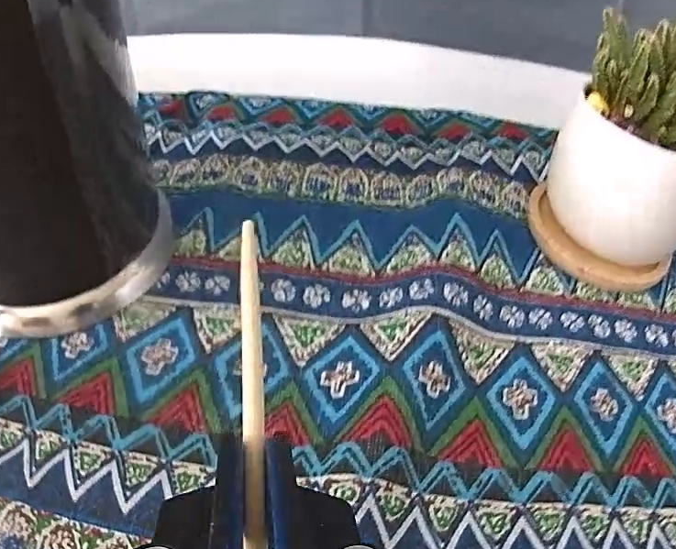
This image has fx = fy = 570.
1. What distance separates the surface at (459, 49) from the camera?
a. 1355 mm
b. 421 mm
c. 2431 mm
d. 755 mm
b
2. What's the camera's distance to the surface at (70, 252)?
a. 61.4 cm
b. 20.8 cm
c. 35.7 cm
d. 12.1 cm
b
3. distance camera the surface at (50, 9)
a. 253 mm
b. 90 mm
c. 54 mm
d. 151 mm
d
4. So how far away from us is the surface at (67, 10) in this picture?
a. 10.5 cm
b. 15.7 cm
b
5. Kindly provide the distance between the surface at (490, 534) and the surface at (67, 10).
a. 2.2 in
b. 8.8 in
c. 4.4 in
b
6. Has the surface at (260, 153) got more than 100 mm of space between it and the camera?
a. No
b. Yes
b
